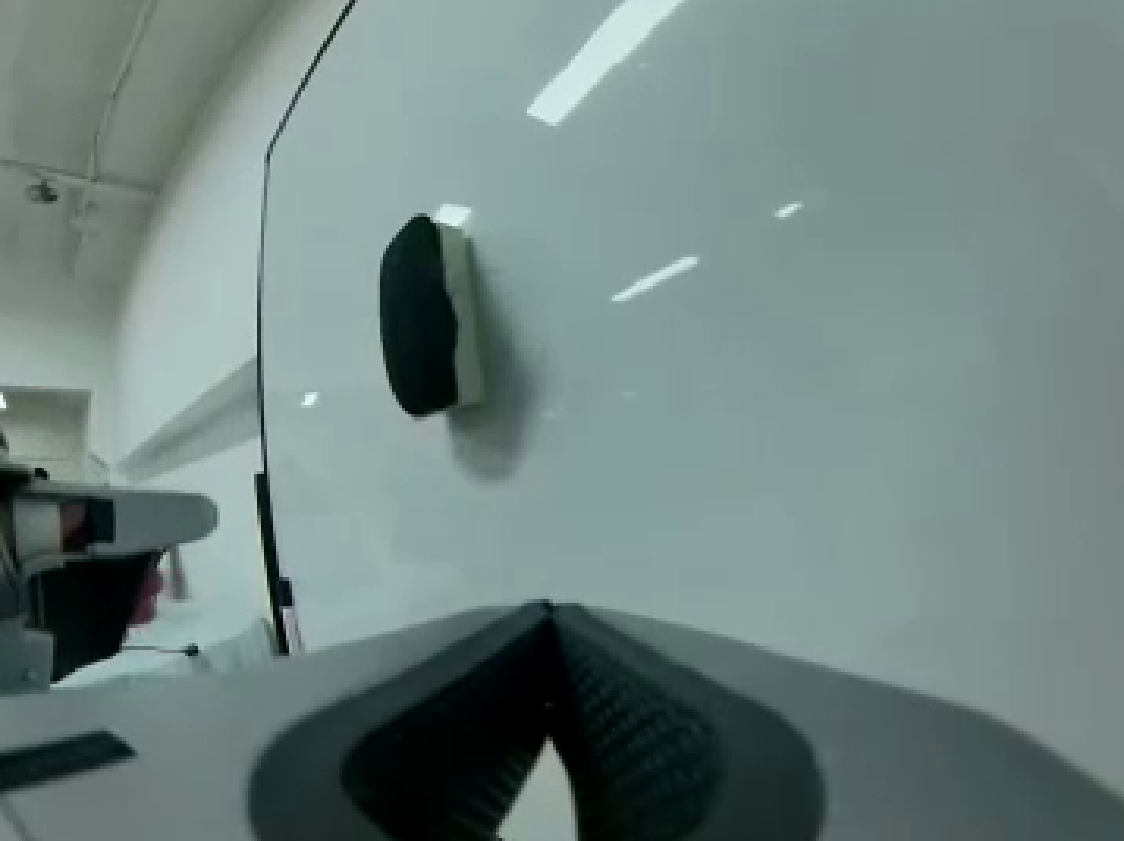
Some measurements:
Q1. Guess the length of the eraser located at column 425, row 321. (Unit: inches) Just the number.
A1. 4.4

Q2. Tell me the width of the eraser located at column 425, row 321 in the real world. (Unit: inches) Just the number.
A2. 2.1

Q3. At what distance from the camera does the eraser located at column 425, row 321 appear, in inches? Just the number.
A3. 9.7

